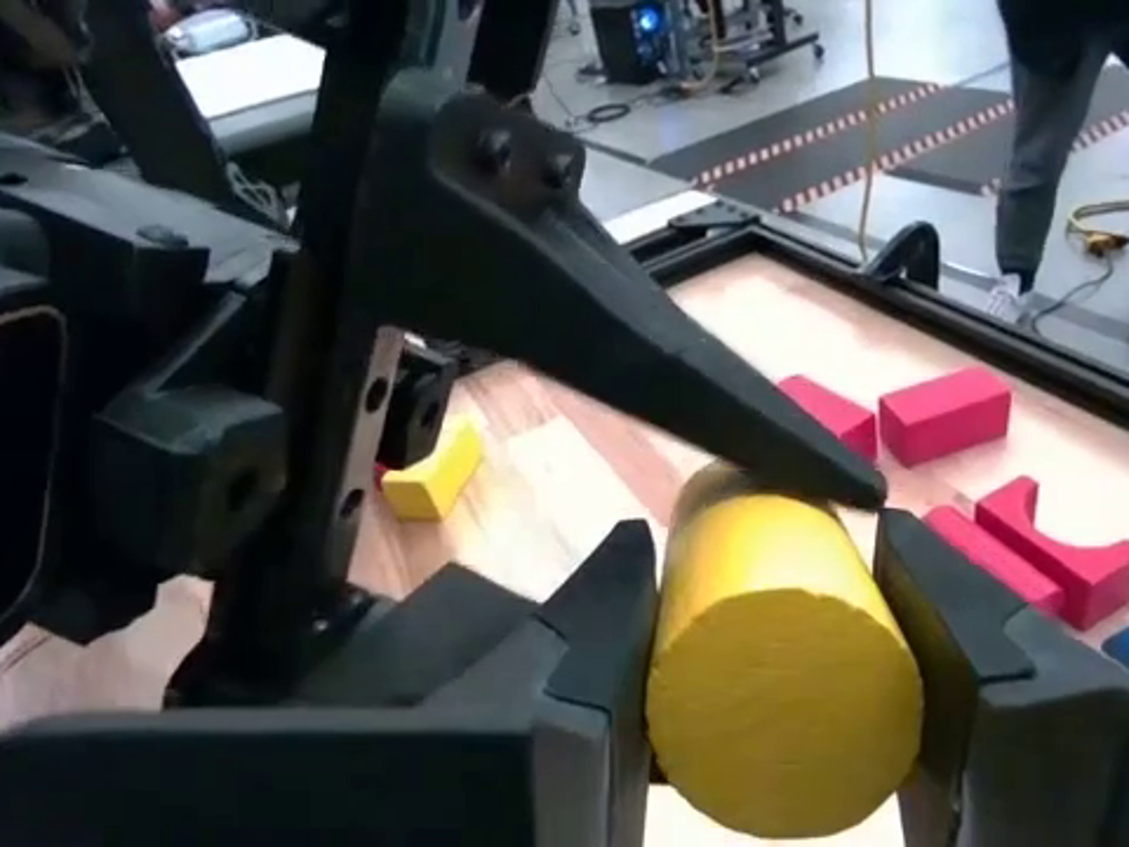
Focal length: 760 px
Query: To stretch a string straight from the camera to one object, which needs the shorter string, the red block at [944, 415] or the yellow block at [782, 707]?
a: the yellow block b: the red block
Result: a
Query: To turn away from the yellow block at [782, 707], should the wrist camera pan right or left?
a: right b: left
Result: b
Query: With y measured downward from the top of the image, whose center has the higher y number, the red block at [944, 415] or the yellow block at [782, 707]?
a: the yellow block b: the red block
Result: a
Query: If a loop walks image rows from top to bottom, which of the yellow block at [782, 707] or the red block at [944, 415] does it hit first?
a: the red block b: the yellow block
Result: a
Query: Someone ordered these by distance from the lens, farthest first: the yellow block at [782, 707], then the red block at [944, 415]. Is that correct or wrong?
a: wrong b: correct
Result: a
